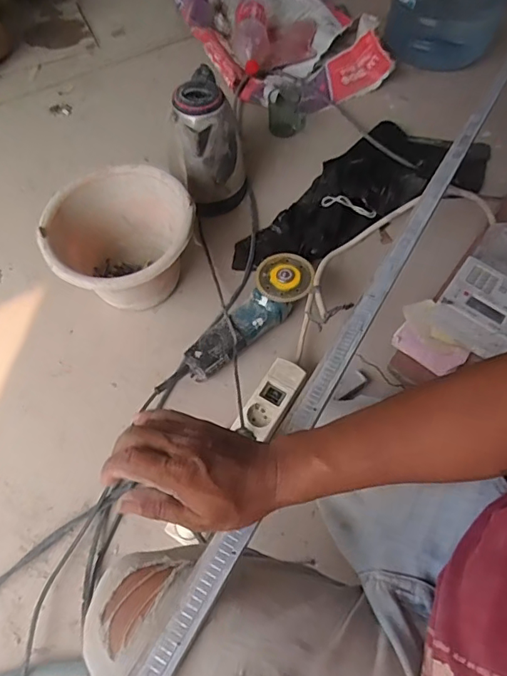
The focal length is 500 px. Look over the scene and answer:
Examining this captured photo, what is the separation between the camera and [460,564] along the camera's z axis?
0.377 meters

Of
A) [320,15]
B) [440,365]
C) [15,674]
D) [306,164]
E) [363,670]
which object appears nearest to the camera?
[363,670]

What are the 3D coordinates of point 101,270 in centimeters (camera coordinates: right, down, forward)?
(-27.7, -12.4, 90.9)

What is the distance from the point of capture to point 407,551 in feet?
1.519

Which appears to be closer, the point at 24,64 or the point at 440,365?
the point at 440,365

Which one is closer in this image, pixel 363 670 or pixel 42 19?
pixel 363 670

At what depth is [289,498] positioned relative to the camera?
386 millimetres

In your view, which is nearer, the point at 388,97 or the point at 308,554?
the point at 308,554

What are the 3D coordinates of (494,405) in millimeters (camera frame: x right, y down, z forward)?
(165, 46, 341)

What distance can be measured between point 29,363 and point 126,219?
30.9 cm

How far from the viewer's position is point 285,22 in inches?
50.24

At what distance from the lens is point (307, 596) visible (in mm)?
423

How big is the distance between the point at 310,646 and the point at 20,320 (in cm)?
70.9

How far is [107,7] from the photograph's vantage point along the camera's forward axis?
137.3 cm

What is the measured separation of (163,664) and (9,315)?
0.681 meters

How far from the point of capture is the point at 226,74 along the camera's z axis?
117.7cm

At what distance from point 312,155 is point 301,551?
83.9 cm

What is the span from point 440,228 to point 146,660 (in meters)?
0.769

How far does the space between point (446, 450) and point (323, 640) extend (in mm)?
177

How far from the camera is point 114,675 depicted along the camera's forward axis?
382 millimetres

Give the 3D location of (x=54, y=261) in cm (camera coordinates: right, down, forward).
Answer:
(-30.9, -11.9, 77.3)

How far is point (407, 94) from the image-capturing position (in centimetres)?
120.2

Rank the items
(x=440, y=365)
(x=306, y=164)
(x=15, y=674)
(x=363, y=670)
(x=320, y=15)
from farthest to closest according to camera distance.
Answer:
(x=320, y=15) → (x=306, y=164) → (x=440, y=365) → (x=15, y=674) → (x=363, y=670)
